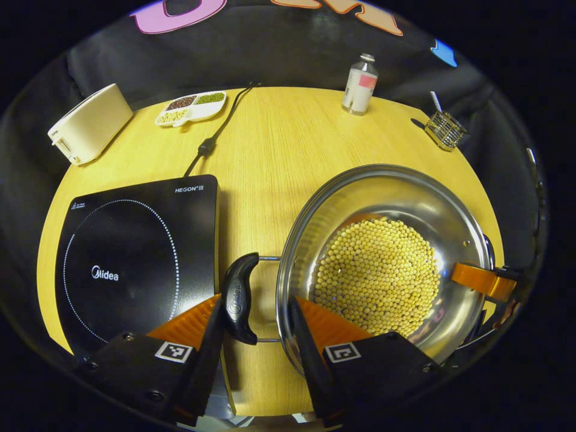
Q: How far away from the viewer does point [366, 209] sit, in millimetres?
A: I'd estimate 218 mm.
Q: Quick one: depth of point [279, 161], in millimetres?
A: I'd say 276 mm.
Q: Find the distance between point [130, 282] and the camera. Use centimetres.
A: Around 12.8 cm.
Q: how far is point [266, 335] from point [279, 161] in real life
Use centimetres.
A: approx 26.0 cm
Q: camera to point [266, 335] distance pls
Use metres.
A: Estimated at 0.165 m.
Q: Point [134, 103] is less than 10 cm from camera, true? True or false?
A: false
